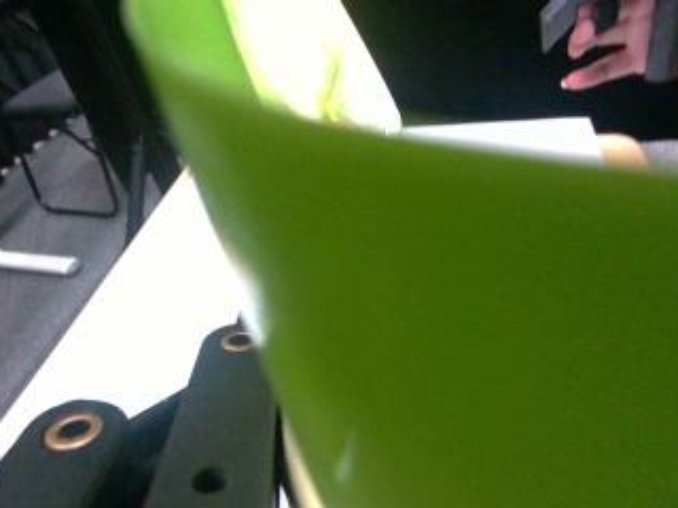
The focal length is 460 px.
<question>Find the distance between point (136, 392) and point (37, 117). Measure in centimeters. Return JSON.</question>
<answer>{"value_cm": 155.7}</answer>
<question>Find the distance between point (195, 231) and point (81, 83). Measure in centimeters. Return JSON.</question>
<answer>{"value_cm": 105.0}</answer>
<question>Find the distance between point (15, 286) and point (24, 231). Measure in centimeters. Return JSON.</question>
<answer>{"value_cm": 35.5}</answer>
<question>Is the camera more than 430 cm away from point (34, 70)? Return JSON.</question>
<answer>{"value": false}</answer>
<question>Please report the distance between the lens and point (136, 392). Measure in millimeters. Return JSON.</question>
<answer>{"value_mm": 373}</answer>
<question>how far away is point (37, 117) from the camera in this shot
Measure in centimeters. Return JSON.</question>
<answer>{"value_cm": 151.1}</answer>
